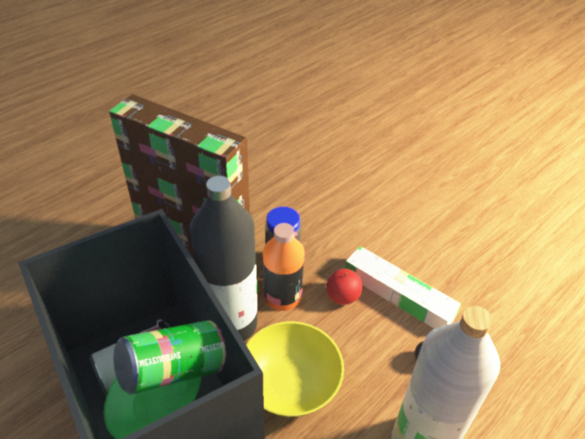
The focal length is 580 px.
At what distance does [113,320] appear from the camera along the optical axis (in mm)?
924

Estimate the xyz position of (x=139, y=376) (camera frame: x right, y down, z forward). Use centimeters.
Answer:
(-17.0, 17.5, 64.7)

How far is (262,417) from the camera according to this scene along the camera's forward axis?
0.737 meters

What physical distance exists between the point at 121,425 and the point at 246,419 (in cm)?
16.6

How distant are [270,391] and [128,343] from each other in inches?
11.37

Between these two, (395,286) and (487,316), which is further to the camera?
(395,286)

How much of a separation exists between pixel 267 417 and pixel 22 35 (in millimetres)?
1290

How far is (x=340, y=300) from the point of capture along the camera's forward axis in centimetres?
96.3

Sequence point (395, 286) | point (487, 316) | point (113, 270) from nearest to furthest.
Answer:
point (487, 316) < point (113, 270) < point (395, 286)

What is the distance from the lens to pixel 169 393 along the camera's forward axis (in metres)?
0.763

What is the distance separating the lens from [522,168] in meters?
1.253

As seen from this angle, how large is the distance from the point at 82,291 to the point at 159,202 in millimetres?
187

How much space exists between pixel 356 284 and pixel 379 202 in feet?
0.854

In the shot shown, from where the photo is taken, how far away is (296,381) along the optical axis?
88.6 centimetres

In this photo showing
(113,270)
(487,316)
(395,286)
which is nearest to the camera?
(487,316)

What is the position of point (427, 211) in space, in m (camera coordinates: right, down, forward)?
(0.268, -0.015, 1.154)

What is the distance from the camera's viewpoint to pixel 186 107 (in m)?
1.376

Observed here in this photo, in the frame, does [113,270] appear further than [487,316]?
Yes

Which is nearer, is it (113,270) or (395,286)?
(113,270)

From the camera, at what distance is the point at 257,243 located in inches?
42.68

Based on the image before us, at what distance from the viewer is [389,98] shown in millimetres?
1424

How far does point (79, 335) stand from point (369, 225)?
1.824ft

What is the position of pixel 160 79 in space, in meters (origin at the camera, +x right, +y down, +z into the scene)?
(-0.331, -0.352, 1.456)
